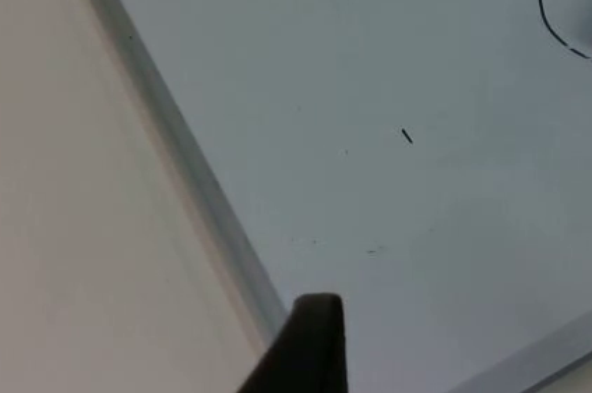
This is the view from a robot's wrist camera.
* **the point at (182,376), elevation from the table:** 0.0 cm
